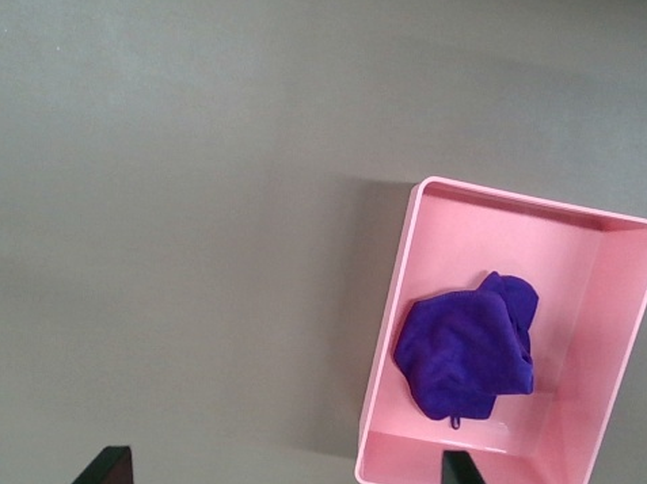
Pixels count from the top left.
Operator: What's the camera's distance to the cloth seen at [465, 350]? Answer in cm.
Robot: 57.0
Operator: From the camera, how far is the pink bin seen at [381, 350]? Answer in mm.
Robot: 519
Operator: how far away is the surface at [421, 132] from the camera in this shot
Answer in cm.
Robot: 57.4
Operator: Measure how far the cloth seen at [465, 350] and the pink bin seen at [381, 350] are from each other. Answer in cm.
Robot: 11.1
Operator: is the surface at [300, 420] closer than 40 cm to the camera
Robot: No
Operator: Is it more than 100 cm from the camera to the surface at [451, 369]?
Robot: No
